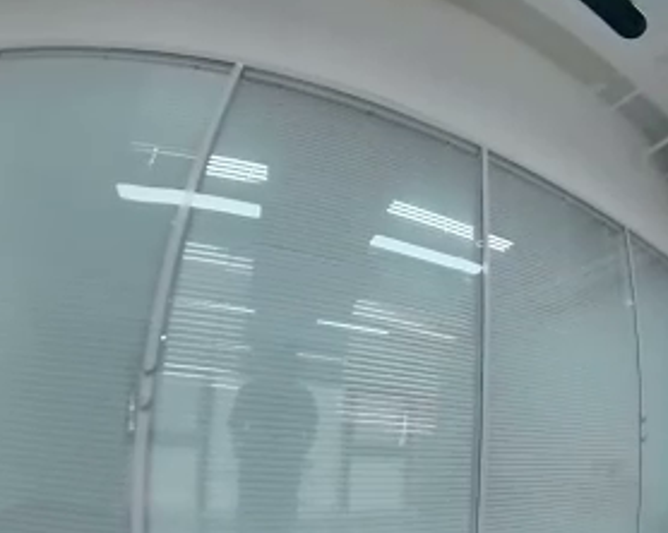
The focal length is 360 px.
### Is the spot at pixel [493, 488] out past 60 centimeters from the camera? (yes/no)
yes

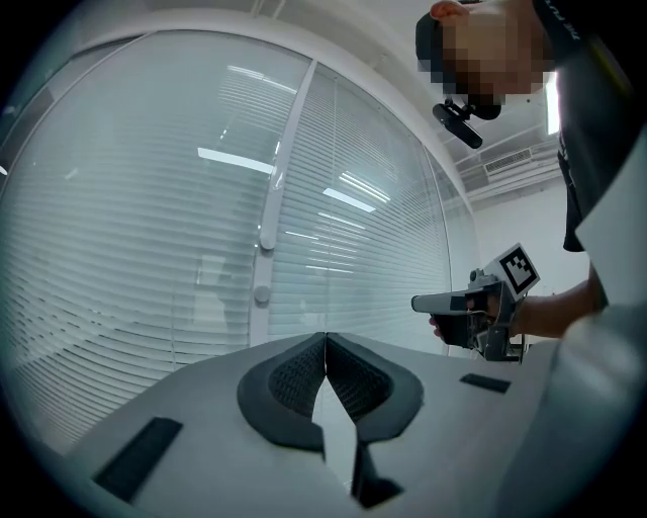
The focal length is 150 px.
### Is the spot at pixel [440, 169] out past 200 centimeters from the camera? (yes/no)
no

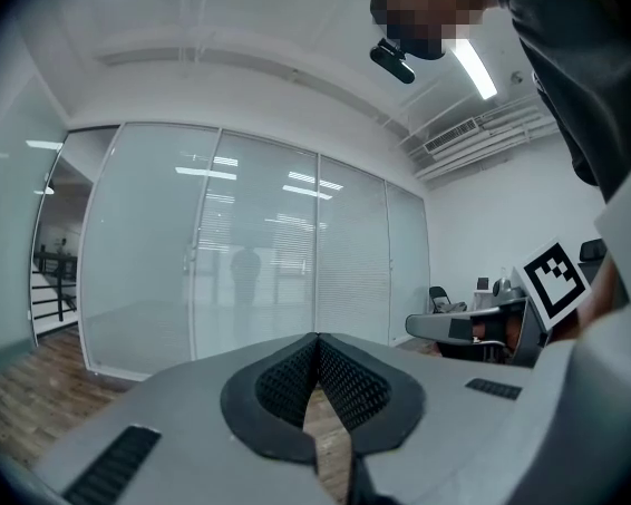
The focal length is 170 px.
### Is the spot at pixel [396, 324] out past 92 centimeters from the camera? (yes/no)
yes

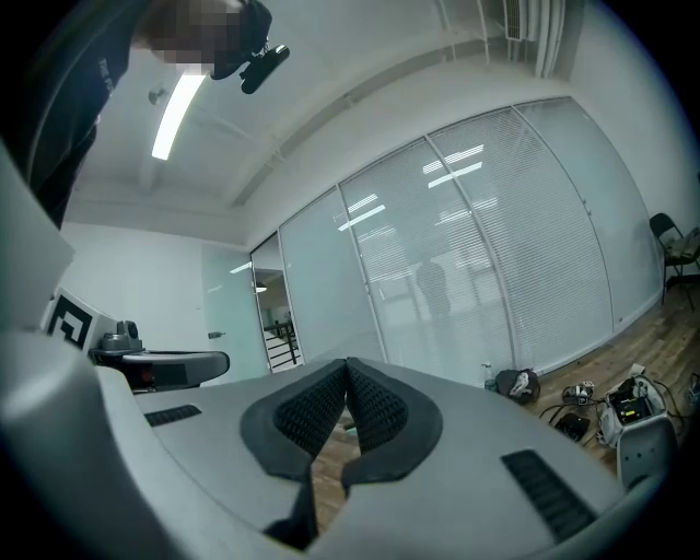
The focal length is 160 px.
### Is the spot at pixel [333, 244] out past 79 centimeters from the camera? (yes/no)
yes

